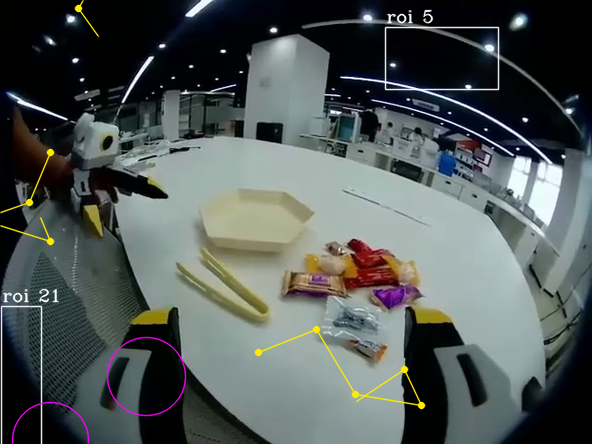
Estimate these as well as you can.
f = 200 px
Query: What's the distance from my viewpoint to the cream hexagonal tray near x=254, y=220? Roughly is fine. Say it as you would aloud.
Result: thirty-seven centimetres
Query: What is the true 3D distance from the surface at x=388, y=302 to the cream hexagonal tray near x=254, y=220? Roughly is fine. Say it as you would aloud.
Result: twenty-seven centimetres
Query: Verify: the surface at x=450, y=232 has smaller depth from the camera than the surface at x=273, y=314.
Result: nope
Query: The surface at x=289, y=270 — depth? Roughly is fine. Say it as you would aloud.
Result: twenty-seven centimetres
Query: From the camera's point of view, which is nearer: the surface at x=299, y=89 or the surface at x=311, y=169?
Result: the surface at x=311, y=169
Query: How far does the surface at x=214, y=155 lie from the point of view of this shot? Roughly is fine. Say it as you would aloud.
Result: ninety centimetres
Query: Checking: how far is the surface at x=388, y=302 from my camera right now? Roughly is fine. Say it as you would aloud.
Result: twenty-two centimetres
